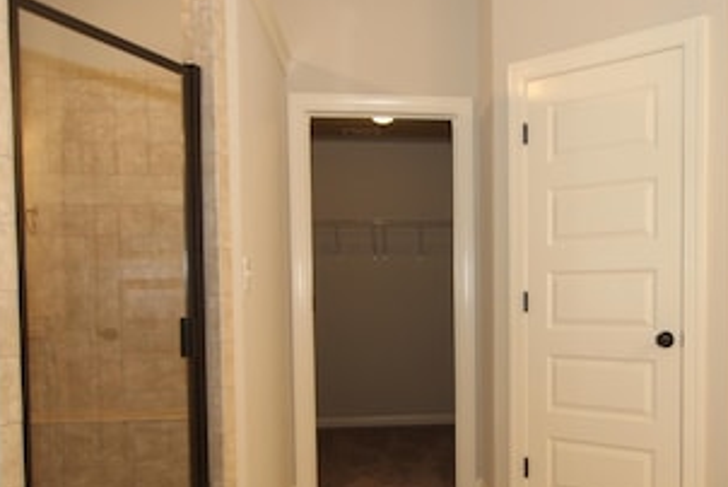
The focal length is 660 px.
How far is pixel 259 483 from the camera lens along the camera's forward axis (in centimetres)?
259

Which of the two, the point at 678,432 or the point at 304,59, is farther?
the point at 304,59

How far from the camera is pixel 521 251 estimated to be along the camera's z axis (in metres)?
2.96

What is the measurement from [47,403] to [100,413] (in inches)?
14.2

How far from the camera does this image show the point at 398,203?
608 centimetres

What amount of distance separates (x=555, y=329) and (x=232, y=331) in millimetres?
1404

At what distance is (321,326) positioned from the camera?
19.8ft

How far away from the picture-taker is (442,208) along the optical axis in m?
6.07

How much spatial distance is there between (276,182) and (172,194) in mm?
782

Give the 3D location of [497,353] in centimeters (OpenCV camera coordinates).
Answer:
(67, 54, 311)

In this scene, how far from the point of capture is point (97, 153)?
2.90 meters

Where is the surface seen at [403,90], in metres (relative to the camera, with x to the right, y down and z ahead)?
(0.24, -0.80, 3.66)

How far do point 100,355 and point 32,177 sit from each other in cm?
75

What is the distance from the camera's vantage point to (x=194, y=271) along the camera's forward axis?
2.33 metres

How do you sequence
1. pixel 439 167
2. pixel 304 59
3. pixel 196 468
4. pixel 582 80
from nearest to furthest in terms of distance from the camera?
1. pixel 196 468
2. pixel 582 80
3. pixel 304 59
4. pixel 439 167

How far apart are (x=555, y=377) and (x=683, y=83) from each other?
1328 millimetres

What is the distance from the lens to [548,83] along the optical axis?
2.96m

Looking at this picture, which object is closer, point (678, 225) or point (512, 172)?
point (678, 225)

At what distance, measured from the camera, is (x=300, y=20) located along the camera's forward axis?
12.3 feet

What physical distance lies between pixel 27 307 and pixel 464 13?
274 cm

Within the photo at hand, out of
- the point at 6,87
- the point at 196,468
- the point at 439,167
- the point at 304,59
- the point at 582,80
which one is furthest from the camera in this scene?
the point at 439,167

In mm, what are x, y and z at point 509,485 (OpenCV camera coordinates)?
(703, 1157, 2952)
